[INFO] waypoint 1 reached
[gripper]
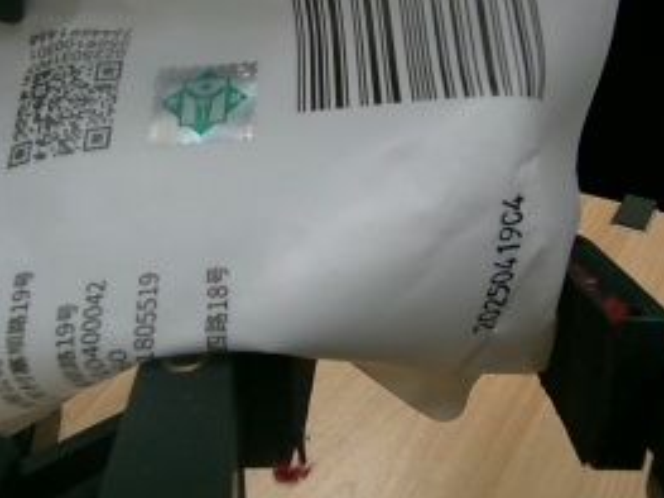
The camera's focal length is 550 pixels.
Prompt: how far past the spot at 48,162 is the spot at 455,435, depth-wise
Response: 14.2 centimeters

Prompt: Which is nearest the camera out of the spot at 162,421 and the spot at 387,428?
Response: the spot at 162,421

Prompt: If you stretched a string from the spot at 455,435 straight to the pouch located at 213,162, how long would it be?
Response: 17.5 centimeters

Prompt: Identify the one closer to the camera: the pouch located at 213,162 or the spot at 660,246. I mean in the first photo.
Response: the pouch located at 213,162

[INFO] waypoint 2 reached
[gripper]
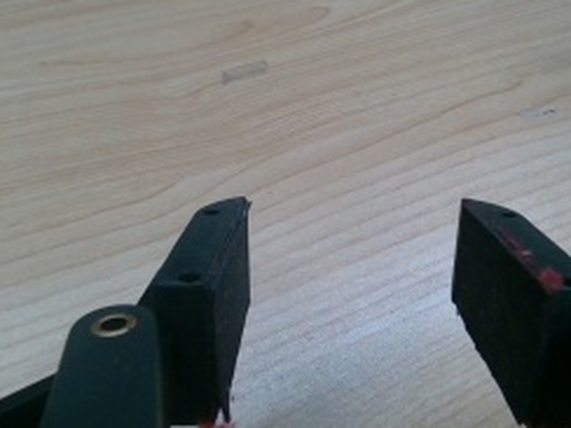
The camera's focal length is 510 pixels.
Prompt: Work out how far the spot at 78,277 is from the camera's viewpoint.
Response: 15.1 centimeters

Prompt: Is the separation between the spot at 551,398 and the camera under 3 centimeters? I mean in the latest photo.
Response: no

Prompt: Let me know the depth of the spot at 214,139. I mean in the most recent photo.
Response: 19.2 centimeters

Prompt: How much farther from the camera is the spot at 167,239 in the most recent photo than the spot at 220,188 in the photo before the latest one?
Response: 9.9 centimeters

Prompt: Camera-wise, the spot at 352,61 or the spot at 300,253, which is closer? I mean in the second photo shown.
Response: the spot at 300,253

